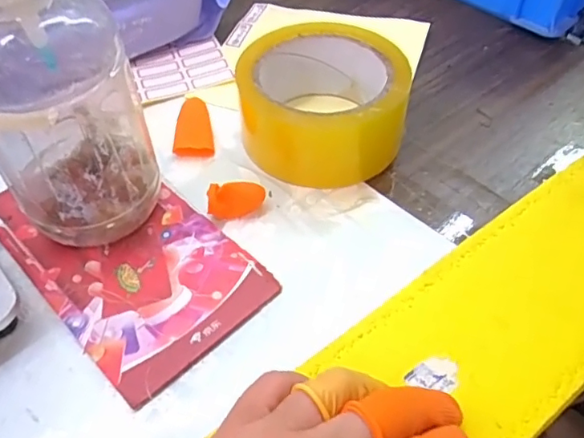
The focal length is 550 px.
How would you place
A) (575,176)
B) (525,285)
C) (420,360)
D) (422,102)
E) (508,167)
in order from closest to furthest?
(420,360) → (525,285) → (575,176) → (508,167) → (422,102)

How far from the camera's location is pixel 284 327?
275mm

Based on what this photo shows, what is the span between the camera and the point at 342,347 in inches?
9.44

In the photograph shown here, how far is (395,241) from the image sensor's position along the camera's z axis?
305mm

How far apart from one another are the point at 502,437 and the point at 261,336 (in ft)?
0.382

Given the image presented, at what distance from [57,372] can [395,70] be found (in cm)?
24.5

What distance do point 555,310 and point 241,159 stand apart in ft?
0.656

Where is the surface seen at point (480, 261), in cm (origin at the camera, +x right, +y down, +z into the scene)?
(9.2, 2.1, 26.8)

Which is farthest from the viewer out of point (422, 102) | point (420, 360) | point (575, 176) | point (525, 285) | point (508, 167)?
point (422, 102)

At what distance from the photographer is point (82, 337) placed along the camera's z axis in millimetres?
270

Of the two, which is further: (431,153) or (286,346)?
(431,153)

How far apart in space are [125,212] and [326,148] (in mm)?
118

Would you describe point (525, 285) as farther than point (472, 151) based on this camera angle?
No

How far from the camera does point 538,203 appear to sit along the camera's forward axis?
29.2 cm

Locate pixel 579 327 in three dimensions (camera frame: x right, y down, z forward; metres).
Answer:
(0.129, 0.049, 0.246)

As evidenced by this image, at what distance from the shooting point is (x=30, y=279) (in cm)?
29.3

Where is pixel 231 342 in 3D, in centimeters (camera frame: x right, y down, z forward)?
(-3.0, 6.0, 26.9)

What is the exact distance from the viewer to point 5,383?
258 millimetres

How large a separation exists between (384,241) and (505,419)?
0.115m

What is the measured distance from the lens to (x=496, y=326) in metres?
0.245

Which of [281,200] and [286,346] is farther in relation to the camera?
[281,200]

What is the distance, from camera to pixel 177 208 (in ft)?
1.057

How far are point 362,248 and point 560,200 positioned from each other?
0.353 ft
